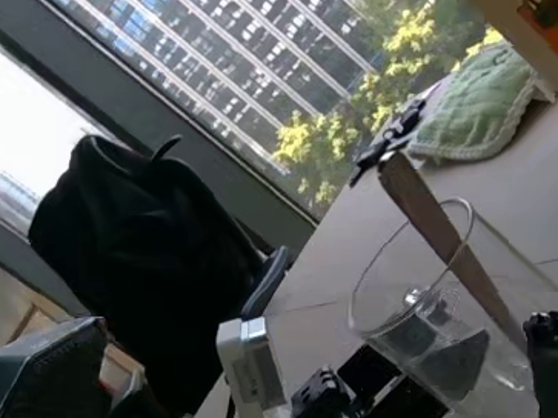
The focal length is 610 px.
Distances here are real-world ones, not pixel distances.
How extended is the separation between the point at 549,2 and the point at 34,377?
0.396 m

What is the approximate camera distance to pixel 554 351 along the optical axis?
0.091 m

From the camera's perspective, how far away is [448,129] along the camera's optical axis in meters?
0.590

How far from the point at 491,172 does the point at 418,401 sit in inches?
11.50

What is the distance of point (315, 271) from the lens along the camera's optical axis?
2.539ft

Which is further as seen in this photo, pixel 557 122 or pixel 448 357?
pixel 557 122

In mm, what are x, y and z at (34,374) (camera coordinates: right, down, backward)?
(-30, 20, -72)

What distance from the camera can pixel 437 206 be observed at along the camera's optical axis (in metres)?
0.246

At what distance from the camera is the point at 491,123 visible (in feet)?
1.745

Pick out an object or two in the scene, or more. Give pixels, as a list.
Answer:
- mug (432, 301)

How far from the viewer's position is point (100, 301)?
1.178 m

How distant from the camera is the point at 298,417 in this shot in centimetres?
27.6

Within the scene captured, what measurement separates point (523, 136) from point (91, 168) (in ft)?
2.867

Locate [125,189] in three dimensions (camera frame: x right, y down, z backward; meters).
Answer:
(-0.297, -0.034, -1.186)

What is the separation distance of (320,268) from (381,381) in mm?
458

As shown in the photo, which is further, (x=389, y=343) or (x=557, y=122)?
(x=557, y=122)

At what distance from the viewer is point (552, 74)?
43.1cm
